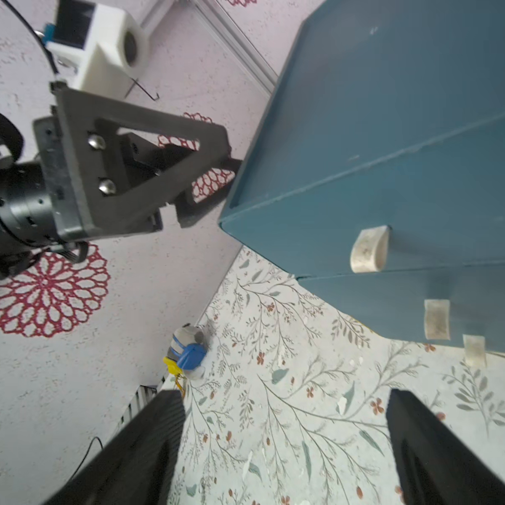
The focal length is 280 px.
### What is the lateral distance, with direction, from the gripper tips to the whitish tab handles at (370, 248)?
right by 37 millimeters

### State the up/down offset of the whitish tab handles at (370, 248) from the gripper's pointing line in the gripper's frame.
up by 31 millimeters

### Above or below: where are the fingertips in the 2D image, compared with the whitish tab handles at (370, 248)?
below

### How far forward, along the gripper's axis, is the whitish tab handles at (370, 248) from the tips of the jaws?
49 millimeters

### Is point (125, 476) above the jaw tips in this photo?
no

